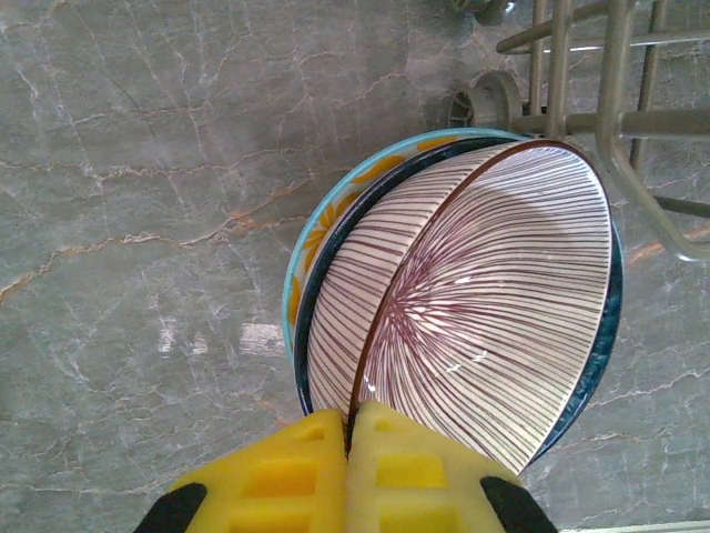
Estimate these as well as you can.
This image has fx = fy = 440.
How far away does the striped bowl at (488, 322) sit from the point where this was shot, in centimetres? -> 15.9 cm
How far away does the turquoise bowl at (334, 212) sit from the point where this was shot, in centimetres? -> 11.4 cm
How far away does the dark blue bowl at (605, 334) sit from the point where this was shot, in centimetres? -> 15.0 cm
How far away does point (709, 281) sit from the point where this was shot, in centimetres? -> 22.6 cm
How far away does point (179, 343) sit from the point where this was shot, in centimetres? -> 19.6 cm
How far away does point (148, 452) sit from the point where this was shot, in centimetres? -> 21.0 cm
